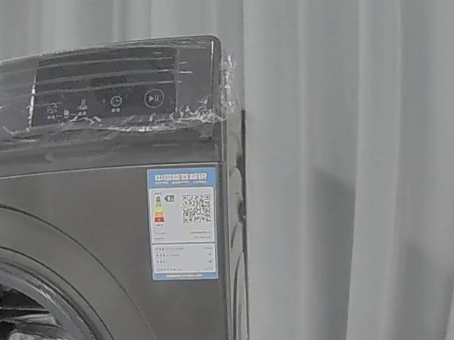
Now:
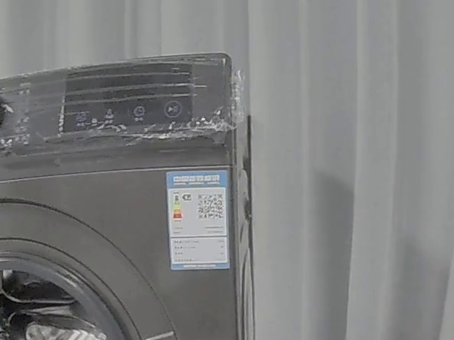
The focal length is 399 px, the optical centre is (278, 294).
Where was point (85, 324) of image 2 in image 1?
[67, 334]
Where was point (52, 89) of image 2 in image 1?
[22, 79]
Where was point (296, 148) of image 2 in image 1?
[294, 145]
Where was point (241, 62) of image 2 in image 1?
[234, 50]
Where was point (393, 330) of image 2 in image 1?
[395, 337]
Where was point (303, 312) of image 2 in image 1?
[301, 319]
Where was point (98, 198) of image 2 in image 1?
[72, 200]
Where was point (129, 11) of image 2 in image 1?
[118, 2]
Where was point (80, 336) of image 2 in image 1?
out of view
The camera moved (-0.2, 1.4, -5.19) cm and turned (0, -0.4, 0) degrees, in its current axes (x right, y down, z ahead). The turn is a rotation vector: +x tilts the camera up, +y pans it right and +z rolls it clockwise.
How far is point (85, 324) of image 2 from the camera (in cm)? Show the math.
In image 1: (67, 334)
Lens distortion: too large to triangulate
Depth ≈ 78.0 cm
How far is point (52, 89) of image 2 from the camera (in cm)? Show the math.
In image 1: (22, 79)
Lens distortion: too large to triangulate
Depth ≈ 40.1 cm
